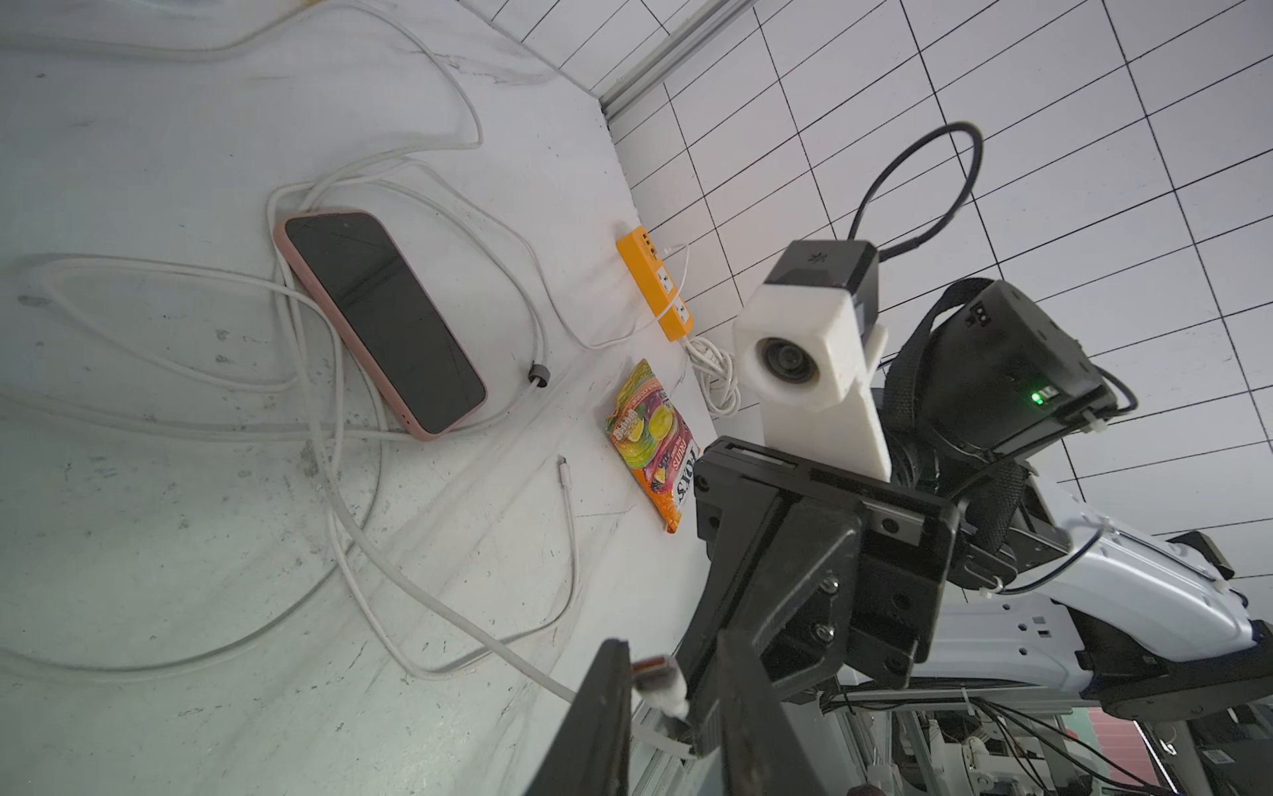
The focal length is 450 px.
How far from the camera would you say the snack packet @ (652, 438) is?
508 mm
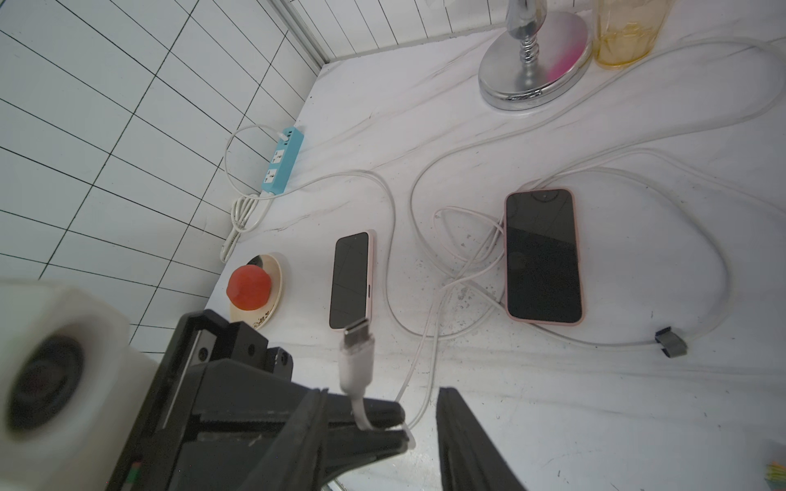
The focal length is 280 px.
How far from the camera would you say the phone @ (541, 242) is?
317 mm
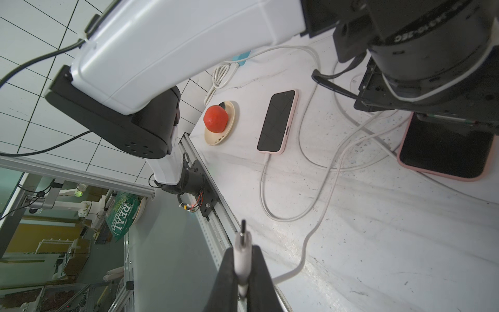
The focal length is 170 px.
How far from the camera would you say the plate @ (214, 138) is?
582 mm
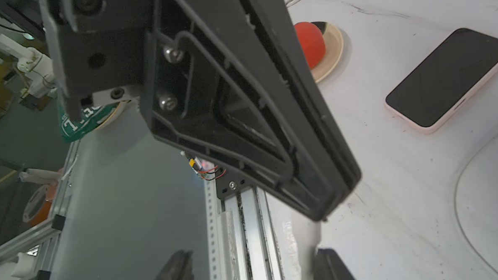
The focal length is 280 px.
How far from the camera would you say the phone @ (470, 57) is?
373 mm
